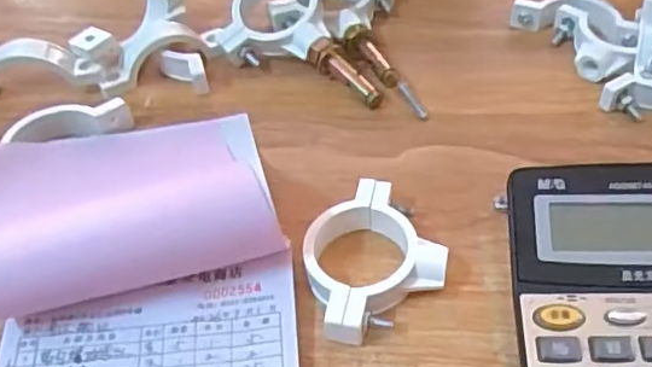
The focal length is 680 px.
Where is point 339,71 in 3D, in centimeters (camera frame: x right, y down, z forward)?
(0.9, -6.9, 43.3)

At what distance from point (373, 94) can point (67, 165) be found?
178 mm

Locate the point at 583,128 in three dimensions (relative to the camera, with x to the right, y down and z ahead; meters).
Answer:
(0.153, -0.033, 0.397)

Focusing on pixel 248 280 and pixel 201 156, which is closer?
pixel 248 280

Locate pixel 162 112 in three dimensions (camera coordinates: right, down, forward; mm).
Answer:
(-100, -43, 439)

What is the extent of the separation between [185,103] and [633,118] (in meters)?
0.28

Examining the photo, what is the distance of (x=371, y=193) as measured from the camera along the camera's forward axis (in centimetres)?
35.1

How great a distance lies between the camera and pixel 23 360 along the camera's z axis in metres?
0.31

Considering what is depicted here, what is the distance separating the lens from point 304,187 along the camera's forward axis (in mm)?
383

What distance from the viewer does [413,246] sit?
12.83 inches

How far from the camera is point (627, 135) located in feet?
1.29

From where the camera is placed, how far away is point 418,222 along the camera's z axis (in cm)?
35.6

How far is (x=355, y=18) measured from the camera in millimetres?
466

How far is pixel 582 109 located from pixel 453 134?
82 mm

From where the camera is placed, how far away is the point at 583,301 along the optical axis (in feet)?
0.95

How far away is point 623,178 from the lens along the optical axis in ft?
1.02

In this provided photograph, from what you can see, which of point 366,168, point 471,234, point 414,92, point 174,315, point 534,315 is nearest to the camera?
point 534,315

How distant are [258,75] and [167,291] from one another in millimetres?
184

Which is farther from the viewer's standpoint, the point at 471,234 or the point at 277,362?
the point at 471,234

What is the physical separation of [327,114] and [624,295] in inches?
8.42

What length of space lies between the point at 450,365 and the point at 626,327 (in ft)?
0.25

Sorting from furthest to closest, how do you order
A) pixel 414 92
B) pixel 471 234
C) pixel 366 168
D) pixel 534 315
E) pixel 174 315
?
1. pixel 414 92
2. pixel 366 168
3. pixel 471 234
4. pixel 174 315
5. pixel 534 315

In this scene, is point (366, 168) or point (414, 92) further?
point (414, 92)
